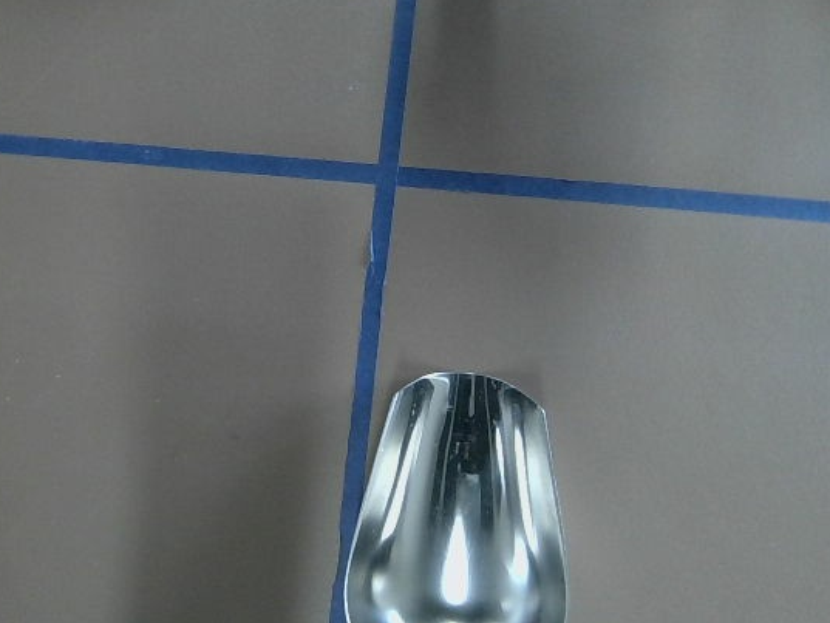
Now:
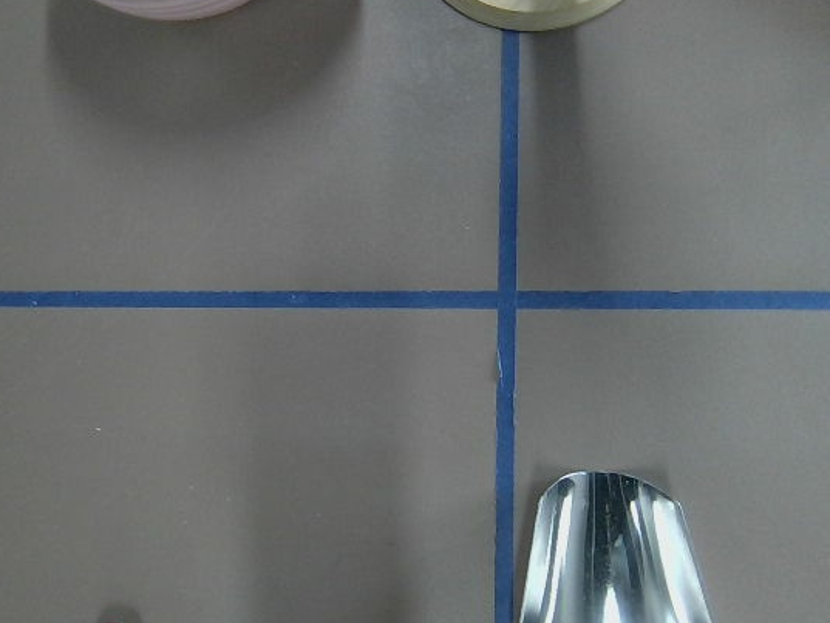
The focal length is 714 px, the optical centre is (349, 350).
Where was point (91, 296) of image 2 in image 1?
out of view
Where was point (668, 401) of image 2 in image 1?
[549, 302]
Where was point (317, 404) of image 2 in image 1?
[165, 277]
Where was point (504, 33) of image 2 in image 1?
out of view
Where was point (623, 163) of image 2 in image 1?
[531, 28]
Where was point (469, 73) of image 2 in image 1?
out of view
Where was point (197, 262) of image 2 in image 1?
[39, 102]
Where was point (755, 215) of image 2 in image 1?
[667, 102]
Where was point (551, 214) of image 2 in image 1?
[444, 80]
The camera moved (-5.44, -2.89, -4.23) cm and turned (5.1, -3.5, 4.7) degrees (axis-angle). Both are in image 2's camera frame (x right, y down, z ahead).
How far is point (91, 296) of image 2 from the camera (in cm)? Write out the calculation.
In image 1: out of view, so can't triangulate
Depth ≈ 43.9 cm
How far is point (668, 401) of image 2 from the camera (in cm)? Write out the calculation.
In image 1: (549, 302)
Lens distortion: small
With the camera's turn undone = (549, 302) rotated by (-5.1, 3.5, -4.7) degrees = (594, 347)
Parallax in x = 594 - 668 = -74 px
Pixels from centre = 594 - 349 = 245 px
Depth = (focal length * move right - pixels from centre * move ahead) / parallax = (714 * (-5.44) - 245 * (-4.23)) / (-74) = (-3884.16 - (-1036.35)) / (-74) = -2847.81 / (-74) = 38.5 cm
